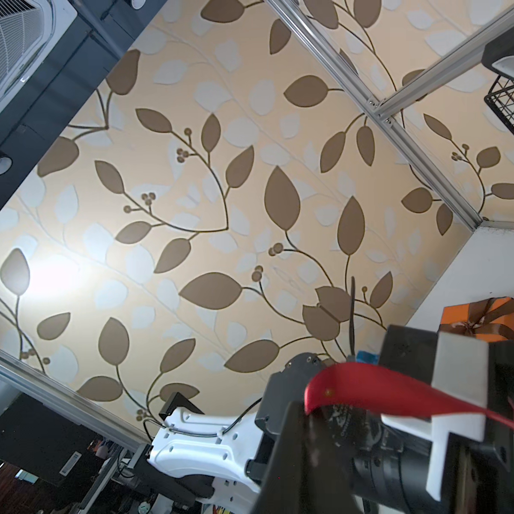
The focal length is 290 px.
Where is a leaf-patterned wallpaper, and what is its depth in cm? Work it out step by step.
Position in the image: (164, 264)
Opposite edges: (96, 401), (341, 91)
Size in the image = sqrt((341 - 96)^2 + (401 - 91)^2) = 395 px
Actual size ≈ 103.1 cm
Distance from the camera = focal length * actual size / size in the image = 290 * 103.1 / 395 = 75.7 cm
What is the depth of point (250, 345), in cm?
83.9
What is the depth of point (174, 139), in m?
0.721
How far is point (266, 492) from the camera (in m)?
0.060
